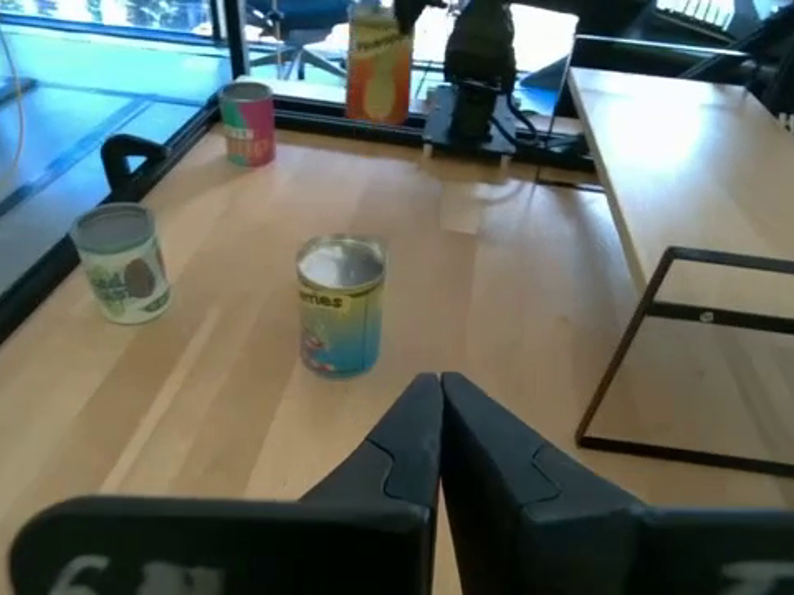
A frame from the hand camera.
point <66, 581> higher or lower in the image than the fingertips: lower
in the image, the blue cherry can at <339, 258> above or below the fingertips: above
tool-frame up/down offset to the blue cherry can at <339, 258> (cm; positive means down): 5.0
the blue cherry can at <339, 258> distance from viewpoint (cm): 40.2
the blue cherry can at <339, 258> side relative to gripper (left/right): left
